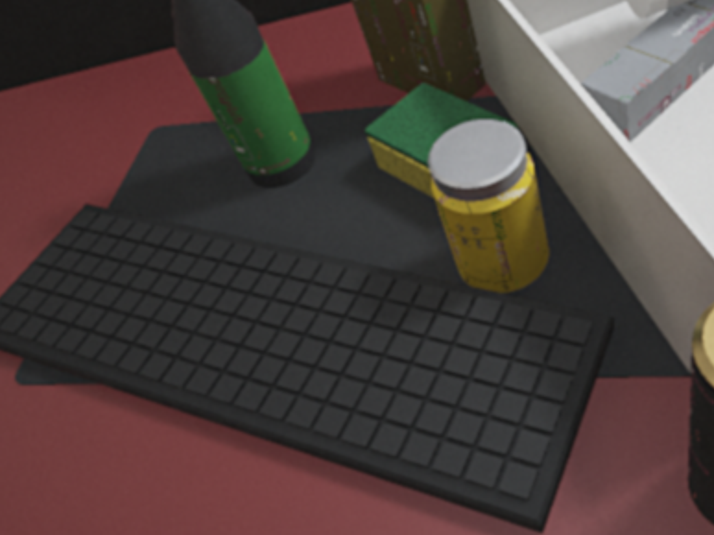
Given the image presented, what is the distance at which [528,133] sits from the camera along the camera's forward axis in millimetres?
558

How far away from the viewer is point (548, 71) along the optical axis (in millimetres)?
443

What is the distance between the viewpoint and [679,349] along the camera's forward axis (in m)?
0.411

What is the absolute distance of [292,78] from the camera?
716 millimetres

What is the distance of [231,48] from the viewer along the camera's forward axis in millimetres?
530

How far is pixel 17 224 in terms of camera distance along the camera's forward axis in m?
0.691

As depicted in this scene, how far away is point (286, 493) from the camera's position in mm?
448

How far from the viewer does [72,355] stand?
1.801 ft
